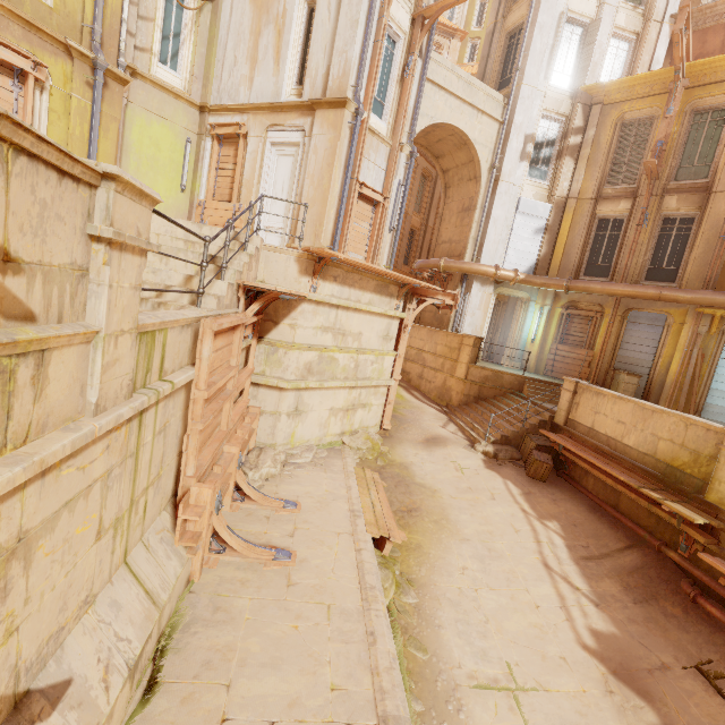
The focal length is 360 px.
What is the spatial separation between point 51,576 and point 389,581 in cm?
501

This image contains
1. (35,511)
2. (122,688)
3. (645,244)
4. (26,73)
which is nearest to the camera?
(35,511)

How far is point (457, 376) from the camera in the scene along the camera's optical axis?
15438 mm

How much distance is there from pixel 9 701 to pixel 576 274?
19179 mm

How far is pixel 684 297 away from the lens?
1270 cm

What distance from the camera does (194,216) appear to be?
12.9 metres

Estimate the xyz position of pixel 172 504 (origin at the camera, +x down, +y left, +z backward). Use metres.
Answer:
(1.91, 2.54, -4.86)

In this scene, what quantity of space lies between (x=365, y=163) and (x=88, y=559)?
12228mm

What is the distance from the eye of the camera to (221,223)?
492 inches

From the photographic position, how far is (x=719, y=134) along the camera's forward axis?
1336cm

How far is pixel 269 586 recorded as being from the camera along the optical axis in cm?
509

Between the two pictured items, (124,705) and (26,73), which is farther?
(26,73)

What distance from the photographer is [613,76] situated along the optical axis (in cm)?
1602

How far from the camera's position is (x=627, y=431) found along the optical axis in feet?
30.3

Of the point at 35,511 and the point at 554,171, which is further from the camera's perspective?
the point at 554,171

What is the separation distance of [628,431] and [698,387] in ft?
22.5

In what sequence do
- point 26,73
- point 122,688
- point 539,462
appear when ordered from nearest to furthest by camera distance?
point 122,688, point 26,73, point 539,462

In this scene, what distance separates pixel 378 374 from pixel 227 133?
377 inches

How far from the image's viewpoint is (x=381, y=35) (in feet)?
35.2

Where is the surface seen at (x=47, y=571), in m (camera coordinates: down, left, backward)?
(1.42, 2.15, -2.47)

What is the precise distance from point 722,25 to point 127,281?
79.0 feet

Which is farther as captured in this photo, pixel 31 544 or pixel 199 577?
pixel 199 577

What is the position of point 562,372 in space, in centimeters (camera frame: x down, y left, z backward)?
(43, -894, -1620)
